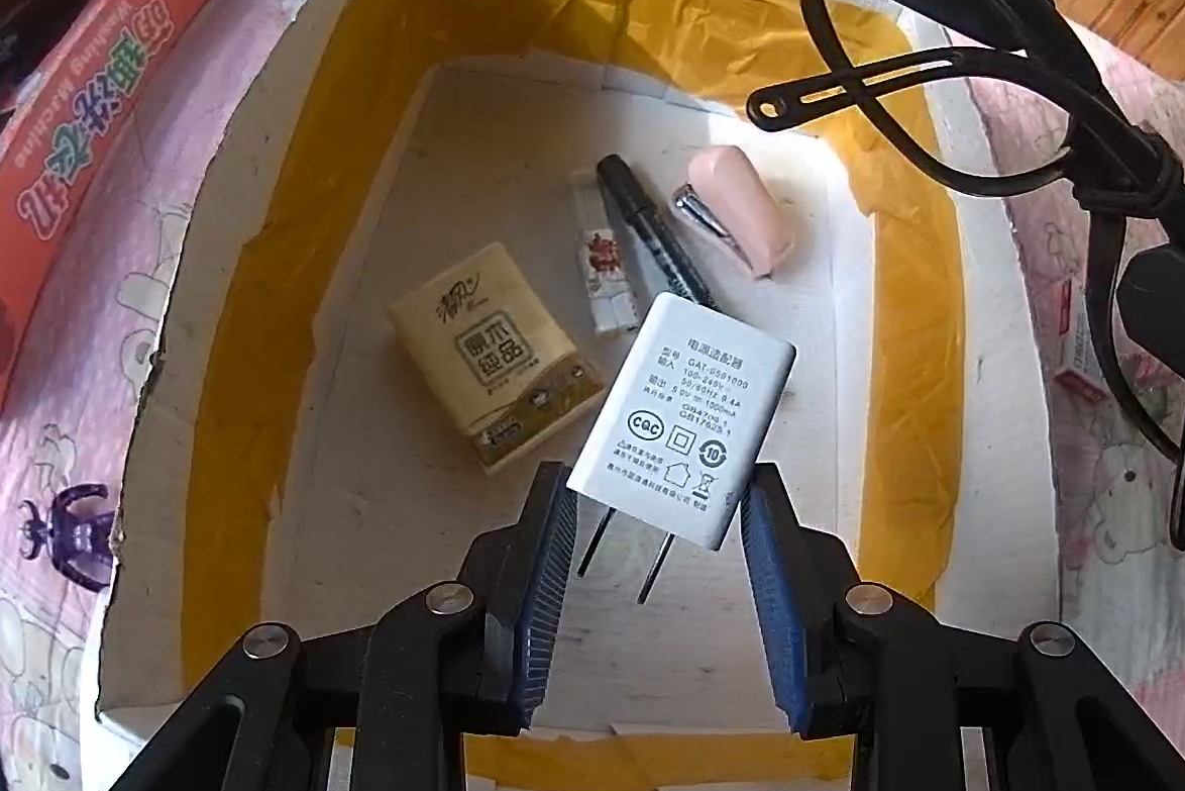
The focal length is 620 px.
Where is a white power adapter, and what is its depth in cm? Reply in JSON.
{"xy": [687, 414], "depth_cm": 11.3}
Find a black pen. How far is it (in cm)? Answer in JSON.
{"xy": [620, 181], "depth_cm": 27.9}
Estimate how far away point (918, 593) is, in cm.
17.6
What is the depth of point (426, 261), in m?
0.257
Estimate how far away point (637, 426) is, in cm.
11.2
